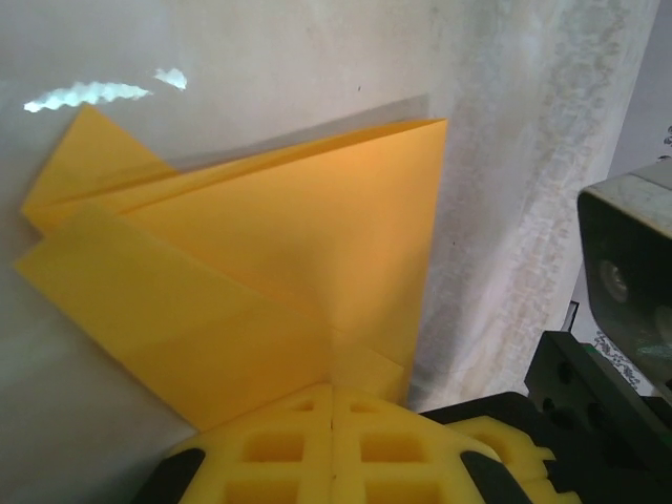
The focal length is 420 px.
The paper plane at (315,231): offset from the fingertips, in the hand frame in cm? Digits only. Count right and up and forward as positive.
(-0.3, 4.4, -0.2)

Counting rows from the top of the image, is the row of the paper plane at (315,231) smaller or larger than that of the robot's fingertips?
smaller

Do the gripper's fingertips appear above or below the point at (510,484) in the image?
above

